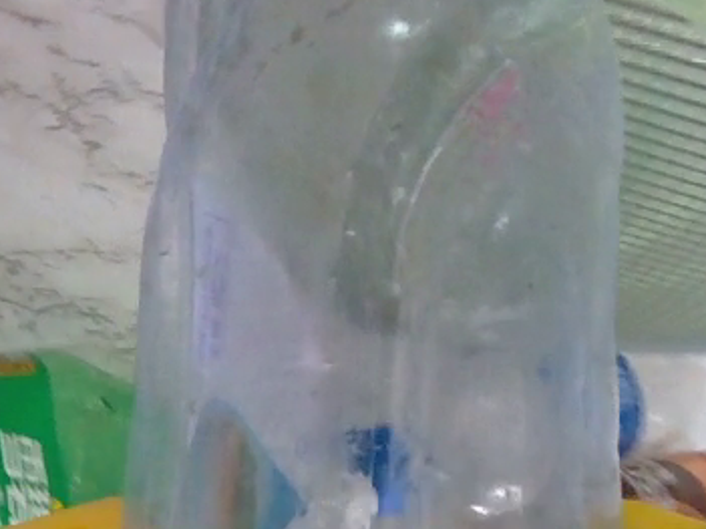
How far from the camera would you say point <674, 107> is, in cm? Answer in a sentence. Measured from the camera, point <674, 107> is 12.5 cm away.
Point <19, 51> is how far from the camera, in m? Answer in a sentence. Along the camera's viewing axis, point <19, 51> is 0.238 m out.
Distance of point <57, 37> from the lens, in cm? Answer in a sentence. The range from the camera to point <57, 37> is 24.5 cm.
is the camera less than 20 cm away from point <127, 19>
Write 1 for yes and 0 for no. 0
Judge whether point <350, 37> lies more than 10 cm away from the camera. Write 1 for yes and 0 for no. 0
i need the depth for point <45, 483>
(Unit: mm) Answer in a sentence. The distance between the lens and point <45, 483> is 172 mm.
